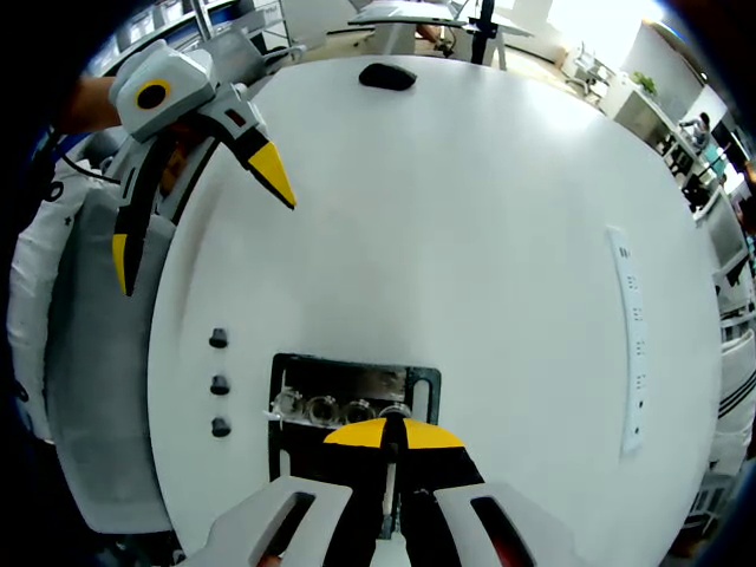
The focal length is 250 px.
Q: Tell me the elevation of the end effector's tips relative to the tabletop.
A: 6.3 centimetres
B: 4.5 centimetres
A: A
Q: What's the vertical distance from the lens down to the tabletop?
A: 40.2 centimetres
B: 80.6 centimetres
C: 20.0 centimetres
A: C
